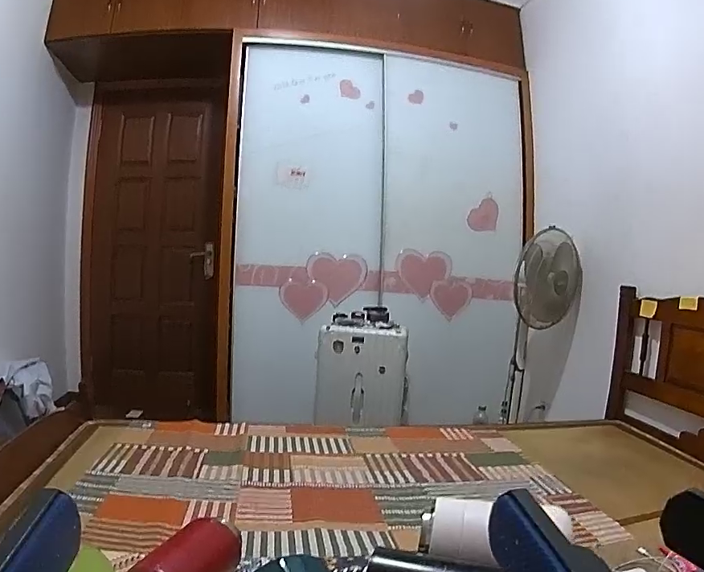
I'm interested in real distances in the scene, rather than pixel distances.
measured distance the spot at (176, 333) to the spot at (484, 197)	1.89m
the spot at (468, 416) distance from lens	2.46m
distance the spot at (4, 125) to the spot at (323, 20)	1.60m
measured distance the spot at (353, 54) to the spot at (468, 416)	1.94m
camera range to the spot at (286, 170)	2.30m
